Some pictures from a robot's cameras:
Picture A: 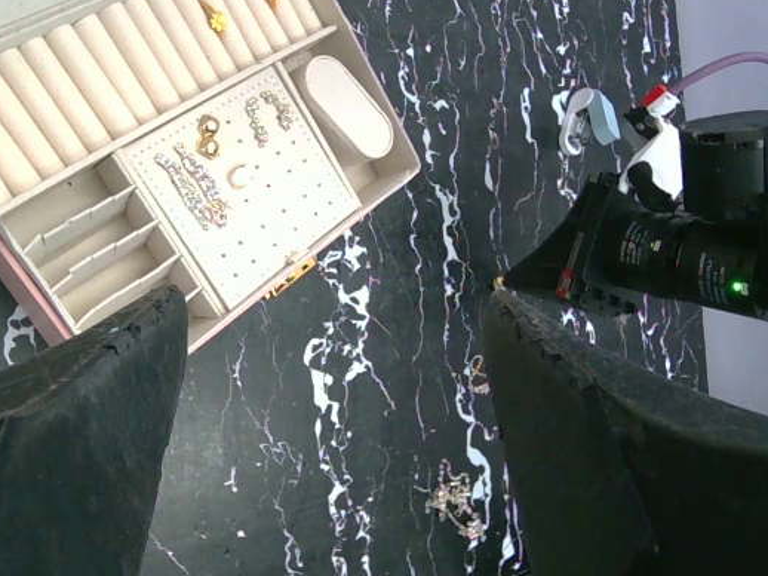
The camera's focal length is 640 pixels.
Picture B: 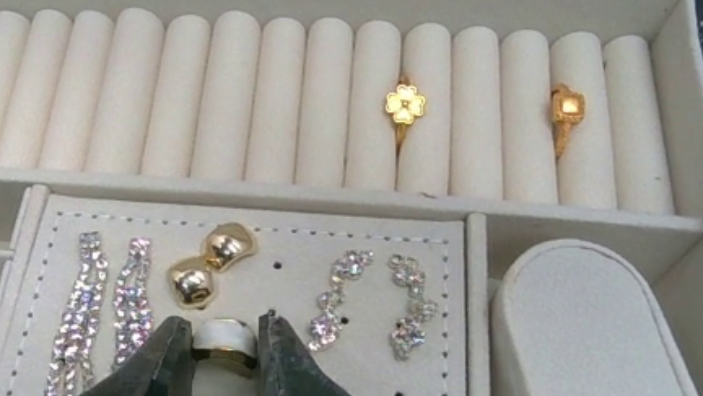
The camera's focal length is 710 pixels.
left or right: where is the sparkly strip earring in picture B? left
